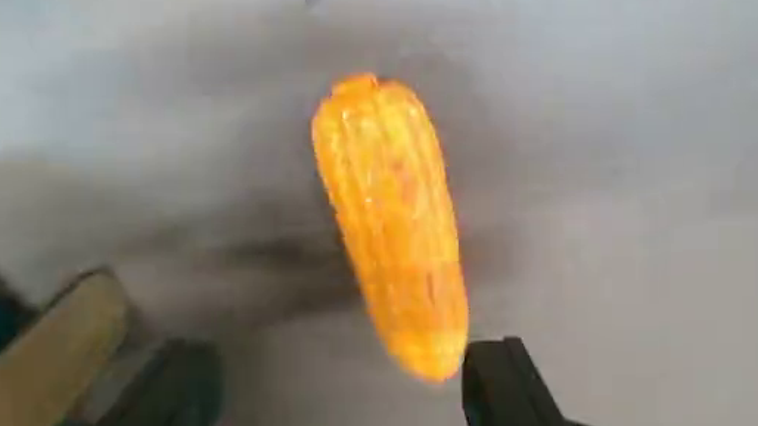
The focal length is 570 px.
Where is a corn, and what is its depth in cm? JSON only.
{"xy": [381, 162], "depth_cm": 20.2}
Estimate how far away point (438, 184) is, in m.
0.213
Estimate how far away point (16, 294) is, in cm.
27.3
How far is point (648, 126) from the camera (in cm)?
23.8
